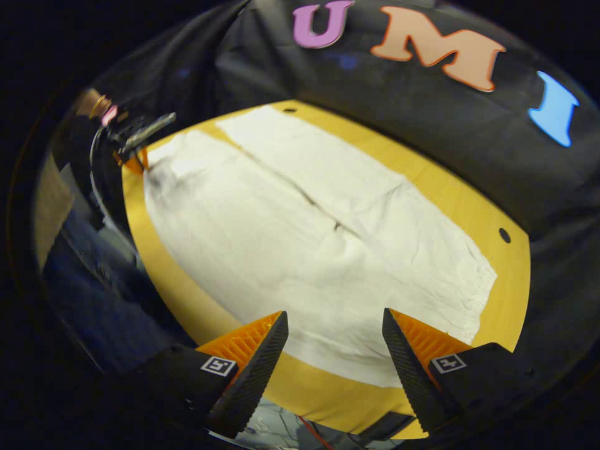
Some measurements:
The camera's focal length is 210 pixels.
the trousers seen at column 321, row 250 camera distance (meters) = 0.255
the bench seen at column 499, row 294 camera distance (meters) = 0.205
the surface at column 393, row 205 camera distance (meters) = 0.311
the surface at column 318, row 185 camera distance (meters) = 0.328
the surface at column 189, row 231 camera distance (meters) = 0.268
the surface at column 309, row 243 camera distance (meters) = 0.261
